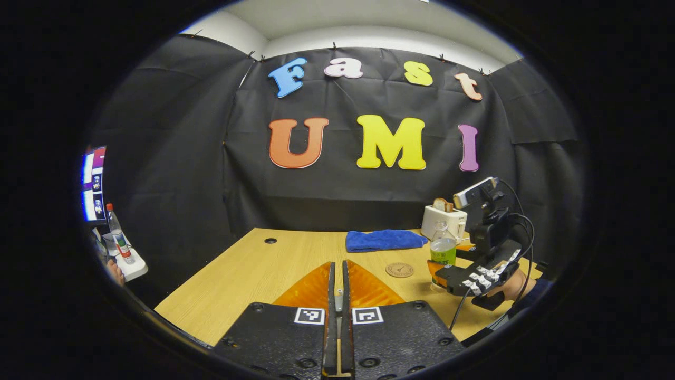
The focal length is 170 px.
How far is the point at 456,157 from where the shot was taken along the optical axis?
687 mm

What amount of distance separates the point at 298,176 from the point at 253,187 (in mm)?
242

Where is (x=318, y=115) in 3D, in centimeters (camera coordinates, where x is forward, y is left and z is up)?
(77.3, 9.5, 44.5)

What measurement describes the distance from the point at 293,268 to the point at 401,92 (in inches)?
41.38

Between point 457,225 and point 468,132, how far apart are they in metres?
0.581

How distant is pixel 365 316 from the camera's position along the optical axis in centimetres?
5.3

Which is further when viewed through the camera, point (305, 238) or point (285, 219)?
point (285, 219)

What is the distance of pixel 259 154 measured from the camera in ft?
2.499

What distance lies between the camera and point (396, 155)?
73.6 centimetres

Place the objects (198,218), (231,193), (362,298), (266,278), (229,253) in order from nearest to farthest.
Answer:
(362,298), (266,278), (229,253), (198,218), (231,193)

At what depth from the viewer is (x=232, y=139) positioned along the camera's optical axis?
0.739 m

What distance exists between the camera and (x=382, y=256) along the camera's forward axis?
51.8cm

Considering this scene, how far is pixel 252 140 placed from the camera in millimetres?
759

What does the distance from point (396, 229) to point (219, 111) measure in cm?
117.4

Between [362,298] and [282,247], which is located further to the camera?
[282,247]

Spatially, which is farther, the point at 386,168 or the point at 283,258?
the point at 386,168

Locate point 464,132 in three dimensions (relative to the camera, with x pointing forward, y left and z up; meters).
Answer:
(0.647, -0.678, 0.361)

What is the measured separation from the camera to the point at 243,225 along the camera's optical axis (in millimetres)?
780

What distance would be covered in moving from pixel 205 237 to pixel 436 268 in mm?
878

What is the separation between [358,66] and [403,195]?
90.8cm

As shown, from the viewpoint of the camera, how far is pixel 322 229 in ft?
2.513

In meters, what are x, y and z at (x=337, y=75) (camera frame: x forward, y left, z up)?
(0.759, -0.003, 0.773)

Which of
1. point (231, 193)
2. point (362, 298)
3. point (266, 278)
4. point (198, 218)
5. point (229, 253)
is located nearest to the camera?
point (362, 298)
